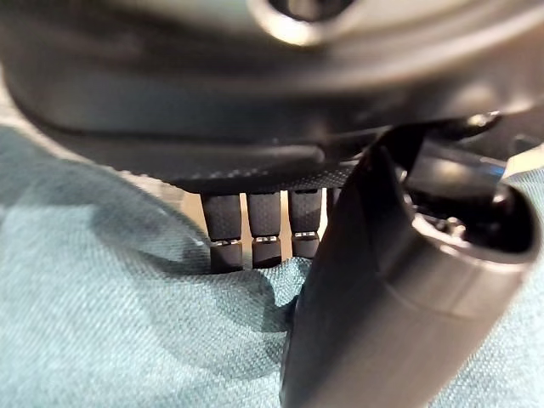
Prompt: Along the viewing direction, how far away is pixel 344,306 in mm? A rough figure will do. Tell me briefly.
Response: Depth: 63 mm.

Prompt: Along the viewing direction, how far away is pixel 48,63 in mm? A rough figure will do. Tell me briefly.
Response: Depth: 45 mm.

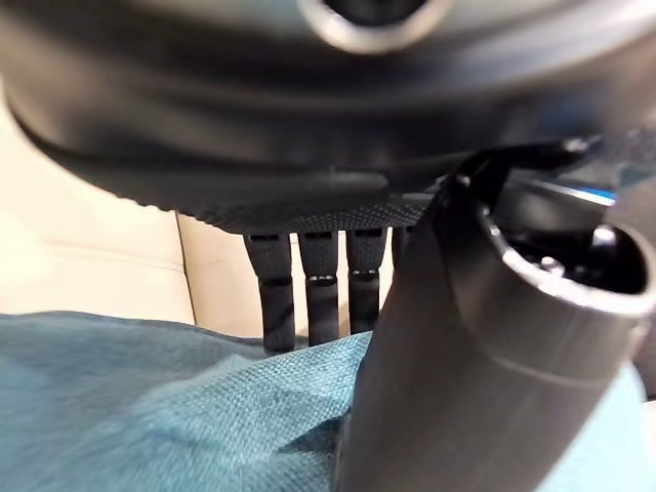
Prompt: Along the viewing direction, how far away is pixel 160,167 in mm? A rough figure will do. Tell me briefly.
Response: Depth: 62 mm.

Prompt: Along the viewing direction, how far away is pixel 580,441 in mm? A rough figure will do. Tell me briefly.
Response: Depth: 115 mm.

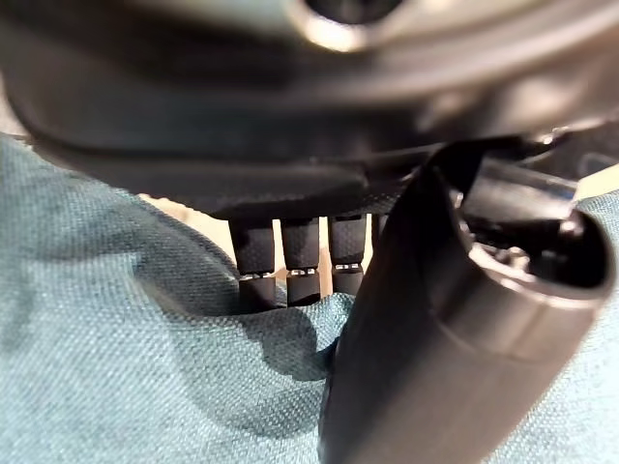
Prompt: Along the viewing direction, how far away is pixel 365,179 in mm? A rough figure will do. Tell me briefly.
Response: Depth: 73 mm.

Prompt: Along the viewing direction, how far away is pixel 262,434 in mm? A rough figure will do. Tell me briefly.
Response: Depth: 84 mm.

